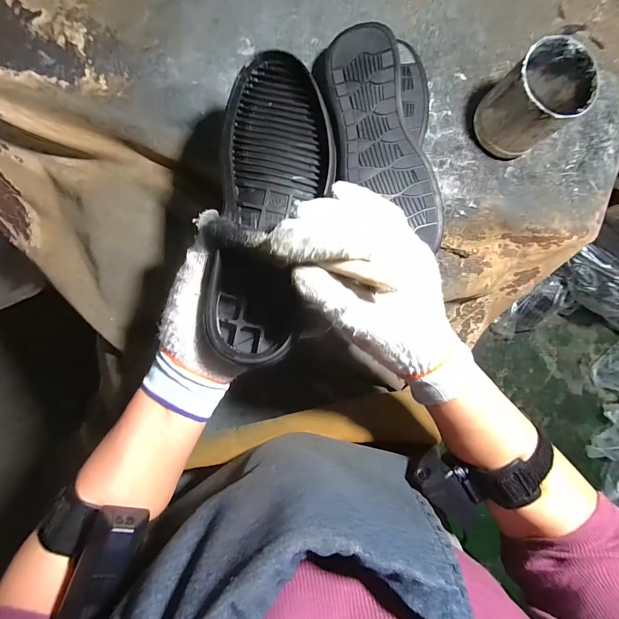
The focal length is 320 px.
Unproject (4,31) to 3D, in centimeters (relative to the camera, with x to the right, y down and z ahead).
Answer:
(-34.3, -31.4, 35.8)

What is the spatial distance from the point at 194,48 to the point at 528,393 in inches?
44.27

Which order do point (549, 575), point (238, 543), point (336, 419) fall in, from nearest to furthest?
point (238, 543)
point (549, 575)
point (336, 419)

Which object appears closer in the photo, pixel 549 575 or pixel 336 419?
pixel 549 575

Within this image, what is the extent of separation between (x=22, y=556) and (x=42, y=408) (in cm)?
88.6

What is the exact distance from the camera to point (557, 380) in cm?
99.7

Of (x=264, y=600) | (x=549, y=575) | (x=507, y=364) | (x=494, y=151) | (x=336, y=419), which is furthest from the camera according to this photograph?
(x=507, y=364)

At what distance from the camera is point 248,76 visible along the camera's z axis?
29.0cm

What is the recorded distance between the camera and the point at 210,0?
0.387 meters

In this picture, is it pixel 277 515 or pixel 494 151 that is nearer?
pixel 277 515

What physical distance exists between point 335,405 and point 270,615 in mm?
217

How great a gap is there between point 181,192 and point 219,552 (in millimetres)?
353

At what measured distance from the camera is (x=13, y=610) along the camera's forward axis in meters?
0.220

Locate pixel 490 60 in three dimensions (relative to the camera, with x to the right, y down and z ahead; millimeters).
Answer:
(241, -332, 424)

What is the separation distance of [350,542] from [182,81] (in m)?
0.474

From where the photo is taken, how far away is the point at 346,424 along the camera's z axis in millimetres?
343

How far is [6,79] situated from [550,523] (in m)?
0.690

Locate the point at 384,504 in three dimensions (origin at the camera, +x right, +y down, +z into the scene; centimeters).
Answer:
(5.4, 14.1, 23.0)

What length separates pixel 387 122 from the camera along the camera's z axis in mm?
363

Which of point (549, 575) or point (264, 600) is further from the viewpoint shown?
point (549, 575)

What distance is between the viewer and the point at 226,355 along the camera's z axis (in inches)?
9.49

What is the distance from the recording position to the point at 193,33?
0.382m

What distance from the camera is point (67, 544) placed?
0.227 metres
